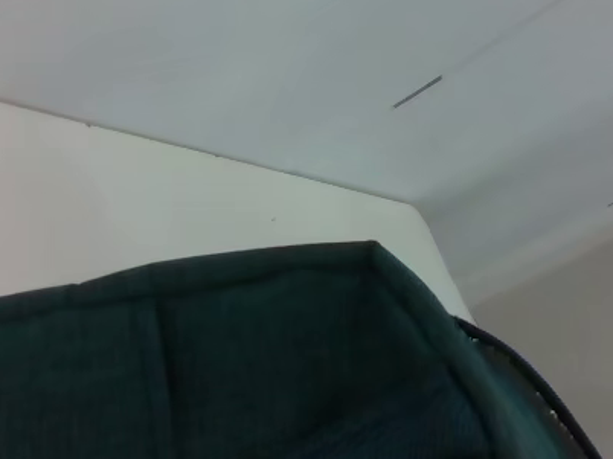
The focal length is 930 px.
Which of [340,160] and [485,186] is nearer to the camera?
[340,160]

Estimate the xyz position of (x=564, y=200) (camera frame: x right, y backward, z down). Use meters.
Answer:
(0.321, -1.162, -0.036)

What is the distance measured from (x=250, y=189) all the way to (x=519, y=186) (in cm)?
45.2

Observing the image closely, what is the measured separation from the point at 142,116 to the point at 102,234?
0.090 meters

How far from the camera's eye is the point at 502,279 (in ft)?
4.890

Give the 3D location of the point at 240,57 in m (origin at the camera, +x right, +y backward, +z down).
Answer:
(-0.038, -0.531, -0.099)

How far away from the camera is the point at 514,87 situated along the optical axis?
742mm

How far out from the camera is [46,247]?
1.485 ft

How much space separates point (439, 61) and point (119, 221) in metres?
0.259

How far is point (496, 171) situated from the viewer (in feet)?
3.092

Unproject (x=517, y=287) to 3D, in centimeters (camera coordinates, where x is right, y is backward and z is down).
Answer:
(35.9, -159.3, 9.9)

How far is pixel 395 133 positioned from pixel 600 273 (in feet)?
2.997

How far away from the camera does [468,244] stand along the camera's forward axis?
1198 millimetres

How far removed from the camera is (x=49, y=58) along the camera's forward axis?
461 mm

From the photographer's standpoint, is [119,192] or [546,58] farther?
[546,58]

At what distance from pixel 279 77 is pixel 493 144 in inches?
13.38

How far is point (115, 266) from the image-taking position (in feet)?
1.605

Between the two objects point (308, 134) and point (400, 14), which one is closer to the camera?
point (400, 14)

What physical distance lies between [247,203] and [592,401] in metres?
1.074

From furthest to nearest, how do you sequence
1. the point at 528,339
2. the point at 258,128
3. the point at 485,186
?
the point at 528,339 > the point at 485,186 > the point at 258,128

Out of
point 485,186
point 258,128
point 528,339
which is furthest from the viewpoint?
point 528,339

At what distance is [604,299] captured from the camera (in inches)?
60.51

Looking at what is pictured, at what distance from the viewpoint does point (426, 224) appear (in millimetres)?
957
